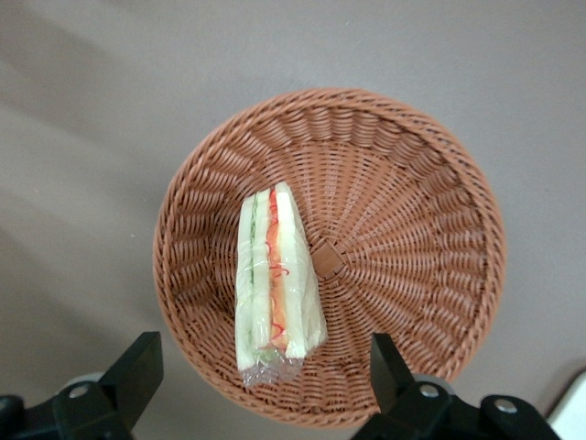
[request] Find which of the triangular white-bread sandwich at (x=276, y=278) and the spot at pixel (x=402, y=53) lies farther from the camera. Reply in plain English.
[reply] The spot at pixel (x=402, y=53) lies farther out.
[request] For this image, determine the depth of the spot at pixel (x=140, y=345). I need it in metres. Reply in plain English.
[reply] Maybe 0.133 metres.
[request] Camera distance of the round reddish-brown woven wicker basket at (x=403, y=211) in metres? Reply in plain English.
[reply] Estimated at 0.323 metres.
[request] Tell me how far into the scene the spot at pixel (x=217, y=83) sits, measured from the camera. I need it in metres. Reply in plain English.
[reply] Estimated at 0.329 metres.
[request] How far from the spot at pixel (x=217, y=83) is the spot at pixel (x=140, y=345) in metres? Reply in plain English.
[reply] Around 0.263 metres.
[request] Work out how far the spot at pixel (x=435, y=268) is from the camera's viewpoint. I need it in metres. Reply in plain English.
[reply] I'd estimate 0.333 metres.
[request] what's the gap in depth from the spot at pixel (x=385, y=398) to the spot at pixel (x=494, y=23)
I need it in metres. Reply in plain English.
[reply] My estimate is 0.191 metres.
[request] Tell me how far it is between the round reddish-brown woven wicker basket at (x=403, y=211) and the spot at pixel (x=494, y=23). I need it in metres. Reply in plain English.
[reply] That's roughly 0.184 metres.
